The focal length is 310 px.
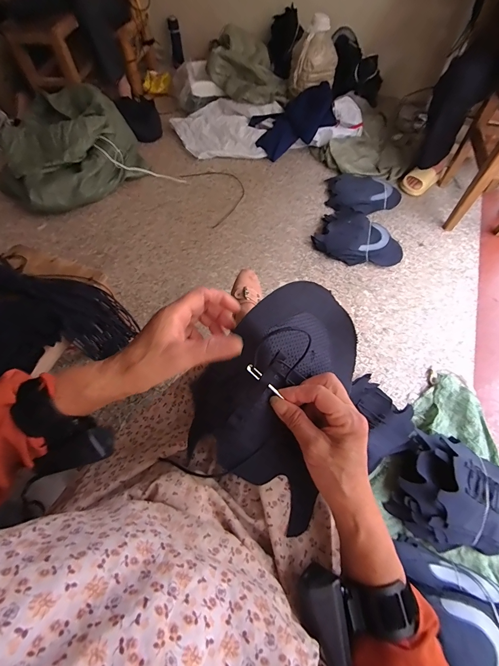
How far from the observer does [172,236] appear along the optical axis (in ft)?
3.86

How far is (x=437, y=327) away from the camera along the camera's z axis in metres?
0.99

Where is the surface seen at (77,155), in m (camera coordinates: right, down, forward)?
(-0.637, -0.656, 1.153)

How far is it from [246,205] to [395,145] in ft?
2.42

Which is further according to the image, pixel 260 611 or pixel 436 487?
pixel 436 487

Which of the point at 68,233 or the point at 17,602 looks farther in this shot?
the point at 68,233

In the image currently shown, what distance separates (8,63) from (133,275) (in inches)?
44.91

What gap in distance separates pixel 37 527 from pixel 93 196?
1290mm

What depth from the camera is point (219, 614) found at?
0.677 ft

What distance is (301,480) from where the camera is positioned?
32.7 cm

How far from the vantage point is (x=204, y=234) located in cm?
118.0

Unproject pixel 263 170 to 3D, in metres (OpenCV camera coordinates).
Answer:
(0.063, -0.725, 1.396)

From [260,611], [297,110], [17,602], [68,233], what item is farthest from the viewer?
[297,110]

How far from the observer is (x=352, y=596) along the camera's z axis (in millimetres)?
268

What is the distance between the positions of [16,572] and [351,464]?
0.25m

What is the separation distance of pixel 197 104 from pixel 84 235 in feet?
2.92

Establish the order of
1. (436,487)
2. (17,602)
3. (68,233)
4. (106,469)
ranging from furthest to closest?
(68,233), (436,487), (106,469), (17,602)

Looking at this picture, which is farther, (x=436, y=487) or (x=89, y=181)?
(x=89, y=181)

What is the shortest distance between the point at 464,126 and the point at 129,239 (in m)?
1.37

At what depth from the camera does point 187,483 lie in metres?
0.32

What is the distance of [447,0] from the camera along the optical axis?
1636 millimetres

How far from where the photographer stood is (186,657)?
6.98 inches

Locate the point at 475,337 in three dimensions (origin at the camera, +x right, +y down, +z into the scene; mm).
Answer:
(711, 14, 980)
